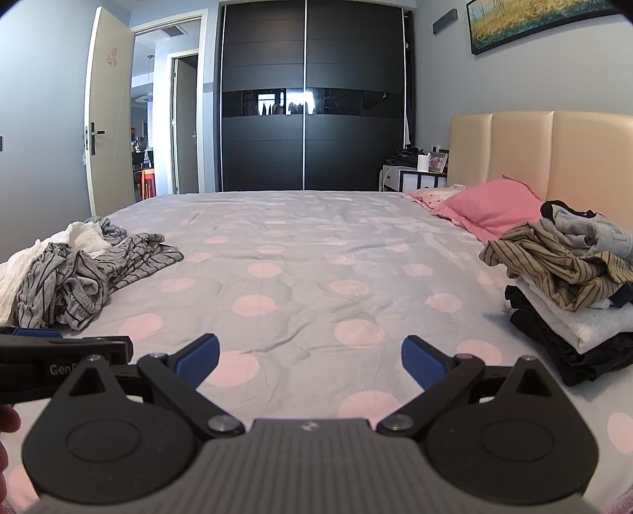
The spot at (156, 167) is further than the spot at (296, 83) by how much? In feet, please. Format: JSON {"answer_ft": 4.0}
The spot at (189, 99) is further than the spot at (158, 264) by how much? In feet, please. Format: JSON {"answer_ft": 9.3}
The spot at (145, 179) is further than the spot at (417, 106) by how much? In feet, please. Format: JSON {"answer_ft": 4.3}
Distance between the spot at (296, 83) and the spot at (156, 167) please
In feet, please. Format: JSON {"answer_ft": 7.7}
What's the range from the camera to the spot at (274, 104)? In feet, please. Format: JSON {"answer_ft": 7.8}
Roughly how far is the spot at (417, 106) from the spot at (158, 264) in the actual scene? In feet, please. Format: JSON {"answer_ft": 8.8}
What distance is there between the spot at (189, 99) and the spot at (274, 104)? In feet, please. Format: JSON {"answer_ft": 6.5}
